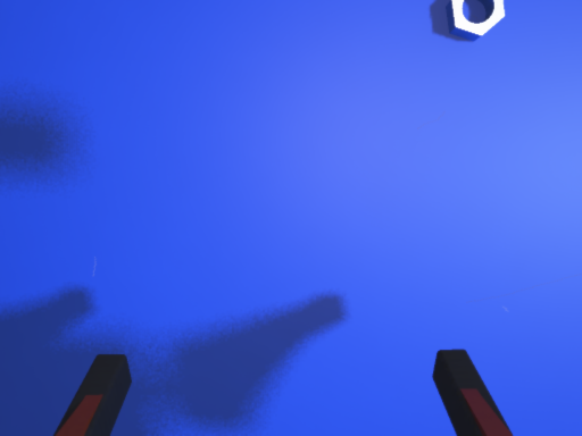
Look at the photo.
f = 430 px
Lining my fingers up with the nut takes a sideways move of 65 mm to the right.
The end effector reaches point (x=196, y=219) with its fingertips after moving 35 mm to the left, 16 mm up and 65 mm forward.
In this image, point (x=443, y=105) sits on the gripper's right.
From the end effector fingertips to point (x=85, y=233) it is 107 mm.
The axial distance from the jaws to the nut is 65 mm.
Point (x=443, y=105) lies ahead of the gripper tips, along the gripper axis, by 67 mm.
